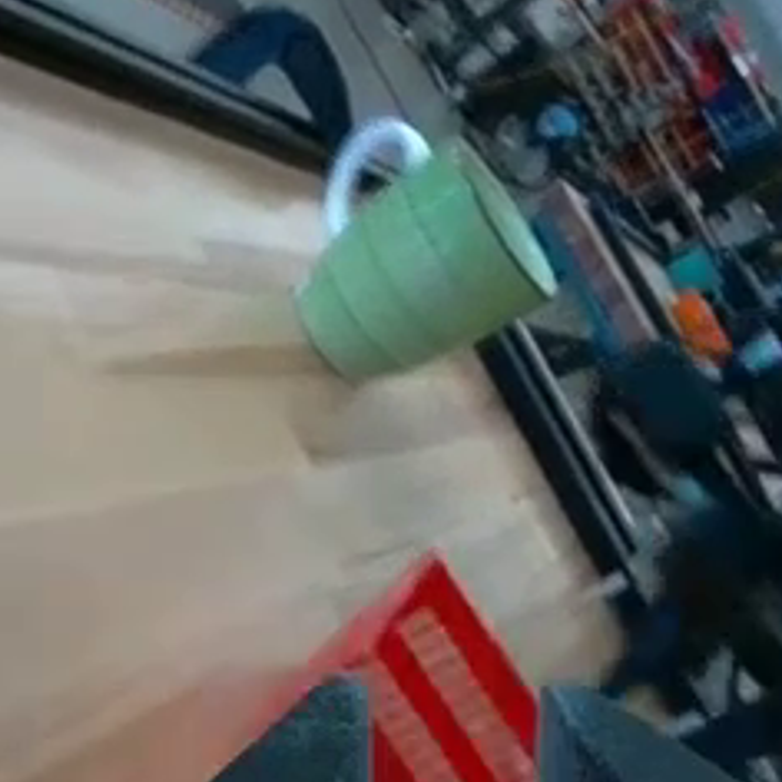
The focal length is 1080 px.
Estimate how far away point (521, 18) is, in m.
4.155
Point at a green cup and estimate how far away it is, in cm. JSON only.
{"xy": [432, 273], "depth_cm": 48.8}
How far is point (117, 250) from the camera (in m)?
0.408
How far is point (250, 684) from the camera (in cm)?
34.4
